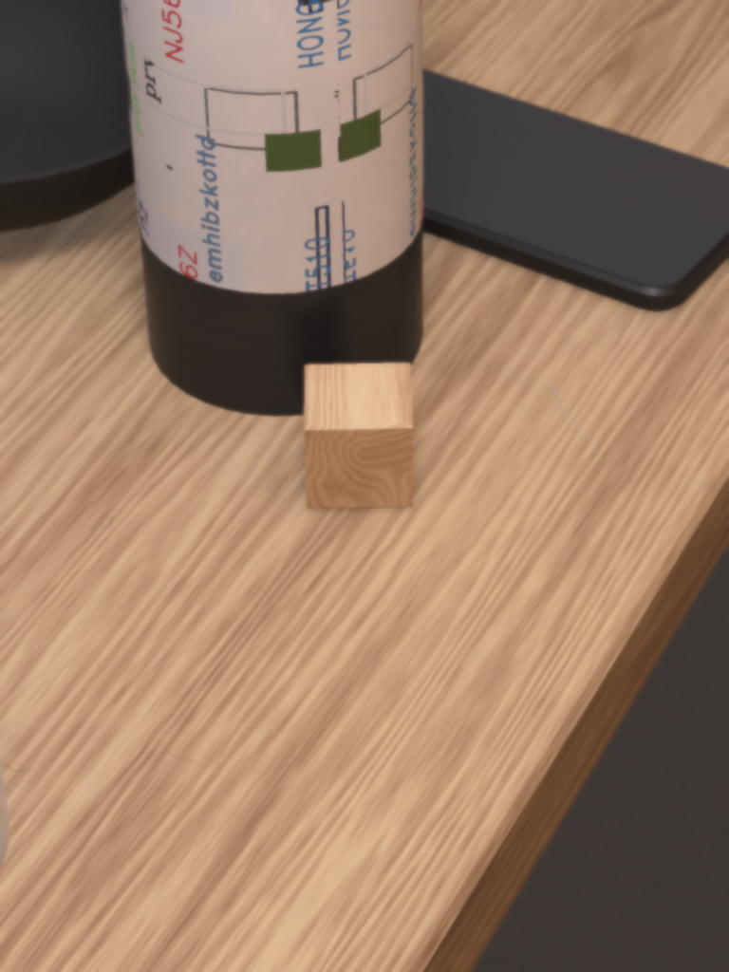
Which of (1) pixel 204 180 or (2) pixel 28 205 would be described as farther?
(2) pixel 28 205

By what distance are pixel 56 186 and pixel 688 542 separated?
205 mm

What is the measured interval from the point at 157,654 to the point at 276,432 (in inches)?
3.57

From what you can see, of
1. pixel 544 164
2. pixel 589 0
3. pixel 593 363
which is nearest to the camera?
pixel 593 363

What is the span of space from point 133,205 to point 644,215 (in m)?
0.150

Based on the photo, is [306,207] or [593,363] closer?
[306,207]

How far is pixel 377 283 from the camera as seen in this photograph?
28.89 inches

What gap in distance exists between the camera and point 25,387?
76.1 centimetres

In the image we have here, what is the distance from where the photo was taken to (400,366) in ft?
2.361

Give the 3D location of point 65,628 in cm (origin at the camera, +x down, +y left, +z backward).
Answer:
(3.5, 7.3, -68.4)

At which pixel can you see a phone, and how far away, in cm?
(570, 196), 81.4 cm

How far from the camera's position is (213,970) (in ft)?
1.963

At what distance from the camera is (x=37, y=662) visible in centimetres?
67.5

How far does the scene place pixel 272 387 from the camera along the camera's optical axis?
0.743 meters

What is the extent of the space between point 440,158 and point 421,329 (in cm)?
8.1

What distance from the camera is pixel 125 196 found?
2.733 ft

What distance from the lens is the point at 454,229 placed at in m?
0.806

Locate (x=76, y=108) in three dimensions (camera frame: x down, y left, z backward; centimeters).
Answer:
(-11.6, 8.9, -86.4)
